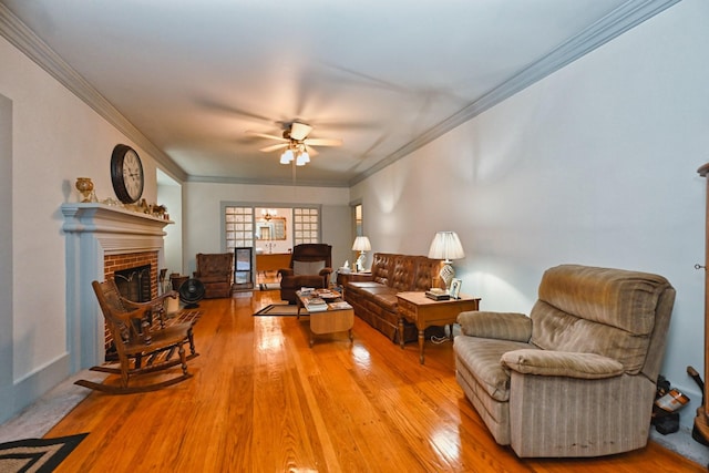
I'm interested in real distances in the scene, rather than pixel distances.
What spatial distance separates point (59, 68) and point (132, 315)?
2.10 meters

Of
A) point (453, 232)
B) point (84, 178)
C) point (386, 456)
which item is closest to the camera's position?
point (386, 456)

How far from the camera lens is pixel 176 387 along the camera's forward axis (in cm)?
242

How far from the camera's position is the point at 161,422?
1.96m

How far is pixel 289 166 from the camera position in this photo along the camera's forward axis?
627cm

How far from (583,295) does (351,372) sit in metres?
1.86

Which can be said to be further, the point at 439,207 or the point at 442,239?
the point at 439,207

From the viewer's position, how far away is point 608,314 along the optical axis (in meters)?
1.68

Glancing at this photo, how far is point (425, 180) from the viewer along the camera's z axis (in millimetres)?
4344

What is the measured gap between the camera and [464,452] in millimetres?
1676

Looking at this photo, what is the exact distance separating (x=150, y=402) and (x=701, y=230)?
3667 mm

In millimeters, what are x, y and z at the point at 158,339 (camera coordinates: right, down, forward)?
(-1598, 842, 2461)

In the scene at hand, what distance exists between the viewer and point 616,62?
6.73 ft

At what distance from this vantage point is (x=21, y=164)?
2.12m

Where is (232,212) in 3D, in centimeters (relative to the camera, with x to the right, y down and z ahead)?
(-299, -60, 736)

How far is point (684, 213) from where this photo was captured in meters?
1.74

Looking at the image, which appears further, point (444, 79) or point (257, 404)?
point (444, 79)

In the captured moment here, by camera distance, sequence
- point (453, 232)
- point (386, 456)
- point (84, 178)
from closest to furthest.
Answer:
point (386, 456)
point (84, 178)
point (453, 232)

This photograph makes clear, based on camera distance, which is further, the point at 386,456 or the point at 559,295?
the point at 559,295

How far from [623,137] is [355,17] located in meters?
1.97

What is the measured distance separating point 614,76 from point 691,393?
2.03 metres

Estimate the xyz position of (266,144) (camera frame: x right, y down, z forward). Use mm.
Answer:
(-1380, -1441, 4719)

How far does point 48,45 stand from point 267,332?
3.34 meters
